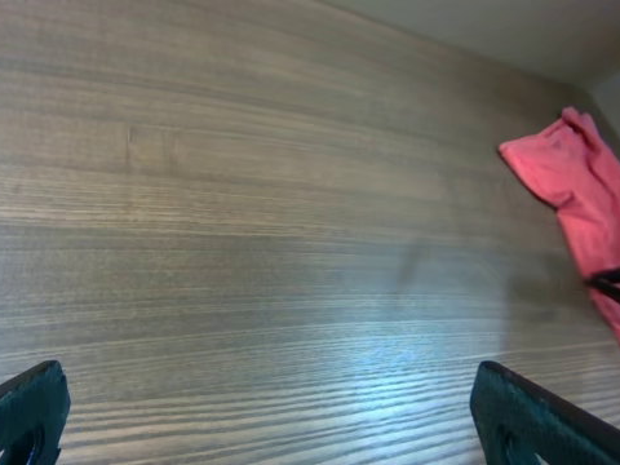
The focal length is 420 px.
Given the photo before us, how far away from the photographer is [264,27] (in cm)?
49.7

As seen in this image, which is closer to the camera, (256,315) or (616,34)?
(256,315)

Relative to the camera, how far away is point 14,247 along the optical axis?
254 millimetres

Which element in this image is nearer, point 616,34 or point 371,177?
point 371,177

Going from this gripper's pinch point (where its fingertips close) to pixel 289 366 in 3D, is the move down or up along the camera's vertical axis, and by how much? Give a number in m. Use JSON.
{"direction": "down", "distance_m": 0.065}

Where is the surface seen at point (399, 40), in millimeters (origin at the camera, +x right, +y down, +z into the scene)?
(133, -288, 641)

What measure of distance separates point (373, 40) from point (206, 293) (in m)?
0.467

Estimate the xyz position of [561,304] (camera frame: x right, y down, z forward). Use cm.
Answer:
(29.2, 8.4, 51.4)

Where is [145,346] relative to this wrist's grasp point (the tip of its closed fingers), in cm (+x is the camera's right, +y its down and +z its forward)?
(-9.9, 4.1, 17.2)

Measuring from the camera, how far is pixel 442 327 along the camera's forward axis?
15.92 inches

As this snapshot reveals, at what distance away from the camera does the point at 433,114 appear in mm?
584

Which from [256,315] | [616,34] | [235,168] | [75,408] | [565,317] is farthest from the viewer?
[616,34]

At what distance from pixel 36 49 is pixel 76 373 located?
0.272 meters

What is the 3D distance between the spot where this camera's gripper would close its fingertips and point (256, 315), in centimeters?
22.6

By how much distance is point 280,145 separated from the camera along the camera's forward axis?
415 millimetres

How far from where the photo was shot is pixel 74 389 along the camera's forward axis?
23.6 centimetres

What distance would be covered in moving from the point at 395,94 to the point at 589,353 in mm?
381

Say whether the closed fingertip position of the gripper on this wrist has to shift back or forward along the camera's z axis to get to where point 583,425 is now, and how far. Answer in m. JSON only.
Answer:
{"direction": "back", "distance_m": 0.026}

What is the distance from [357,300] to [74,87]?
30.0 centimetres

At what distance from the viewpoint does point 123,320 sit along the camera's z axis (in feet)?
0.875

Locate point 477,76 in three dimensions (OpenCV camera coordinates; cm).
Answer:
(27.1, -25.4, 70.7)

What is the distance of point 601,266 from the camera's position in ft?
1.954

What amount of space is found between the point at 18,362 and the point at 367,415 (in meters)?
0.241

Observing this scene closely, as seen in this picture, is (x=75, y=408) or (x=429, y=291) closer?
(x=75, y=408)

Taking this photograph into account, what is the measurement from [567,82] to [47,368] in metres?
1.032

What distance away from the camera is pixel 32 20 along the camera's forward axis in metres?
0.343

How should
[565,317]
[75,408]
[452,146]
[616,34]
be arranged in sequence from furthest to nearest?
[616,34], [452,146], [565,317], [75,408]
